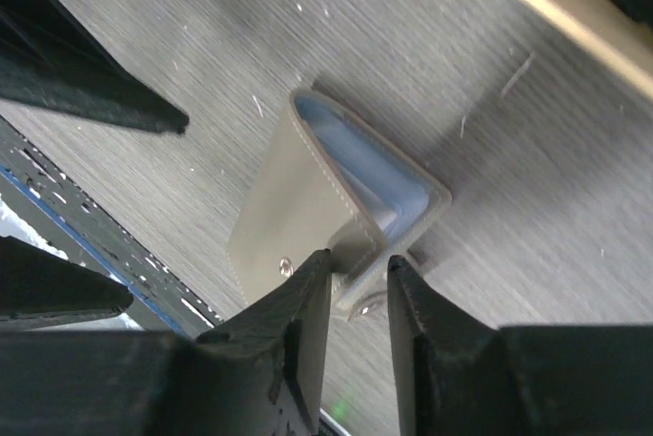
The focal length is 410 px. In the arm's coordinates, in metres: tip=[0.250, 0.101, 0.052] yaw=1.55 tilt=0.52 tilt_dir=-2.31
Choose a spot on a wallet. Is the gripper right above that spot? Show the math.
Wallet: pixel (344, 197)
Where the gripper would land: (357, 262)
Offset right in the image ≈ -0.004 m
Offset up in the image ≈ 0.026 m
Image right, in the arm's axes = (cos(yaw), sin(yaw)) = (cos(1.55), sin(1.55)) = (0.021, 1.000)
Image up, in the arm's axes = (-sin(yaw), cos(yaw)) = (-1.000, 0.021)
Move = offset right × image right + offset up × image up = -0.004 × (0.021, 1.000) + 0.026 × (-1.000, 0.021) = (-0.026, -0.003) m
New position = tip + move = (0.250, 0.101) + (-0.026, -0.003) = (0.224, 0.098) m
Distance to move = √((-0.026)² + (-0.003)²) = 0.026 m
Lined up (within 0.02 m)? 0.026 ≥ 0.02, so no
